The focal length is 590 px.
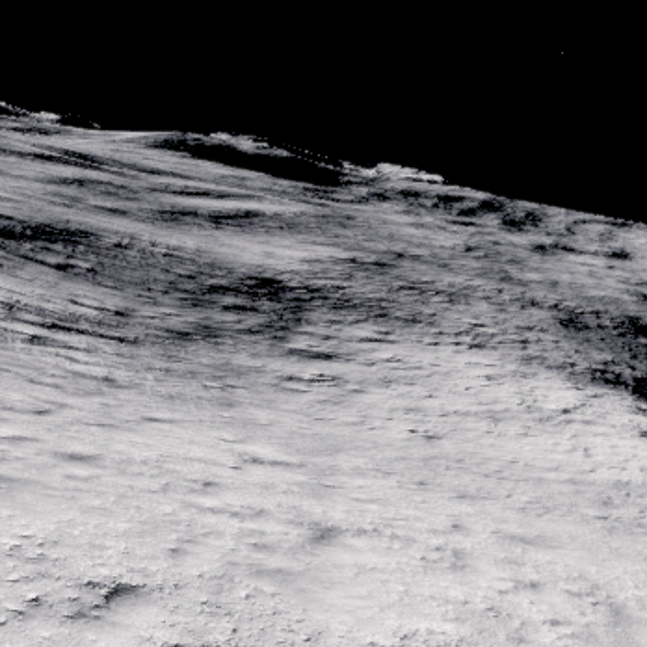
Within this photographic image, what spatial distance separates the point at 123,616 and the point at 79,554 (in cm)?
120

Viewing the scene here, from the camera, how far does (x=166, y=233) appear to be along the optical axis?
1890 inches

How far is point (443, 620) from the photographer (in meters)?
7.41

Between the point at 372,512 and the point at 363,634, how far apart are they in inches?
175

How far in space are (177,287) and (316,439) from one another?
19104mm

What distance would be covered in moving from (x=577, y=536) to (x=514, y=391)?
1531 cm

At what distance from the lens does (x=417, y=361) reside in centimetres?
2925

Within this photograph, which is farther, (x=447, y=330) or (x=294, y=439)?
(x=447, y=330)

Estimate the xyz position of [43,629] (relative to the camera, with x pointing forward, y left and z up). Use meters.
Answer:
(4.76, 2.41, -2.64)

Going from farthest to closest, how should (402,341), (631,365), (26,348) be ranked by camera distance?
(631,365)
(402,341)
(26,348)

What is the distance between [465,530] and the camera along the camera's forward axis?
11.1 metres

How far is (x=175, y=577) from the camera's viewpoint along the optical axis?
6431mm

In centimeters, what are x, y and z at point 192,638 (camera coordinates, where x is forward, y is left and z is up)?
(538, 124, -296)

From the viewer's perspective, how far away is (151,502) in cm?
840

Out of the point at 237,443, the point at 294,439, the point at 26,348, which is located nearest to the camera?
the point at 237,443

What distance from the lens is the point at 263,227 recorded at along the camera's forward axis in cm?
6501

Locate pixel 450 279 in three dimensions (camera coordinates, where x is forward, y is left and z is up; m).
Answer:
(57.16, -11.16, 3.91)

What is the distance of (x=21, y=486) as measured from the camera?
7554 millimetres

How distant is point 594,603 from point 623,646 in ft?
3.81

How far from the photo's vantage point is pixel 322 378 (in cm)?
2338

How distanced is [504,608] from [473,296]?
44.6 m

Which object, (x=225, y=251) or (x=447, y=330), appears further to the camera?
(x=225, y=251)

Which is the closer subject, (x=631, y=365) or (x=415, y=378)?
(x=415, y=378)
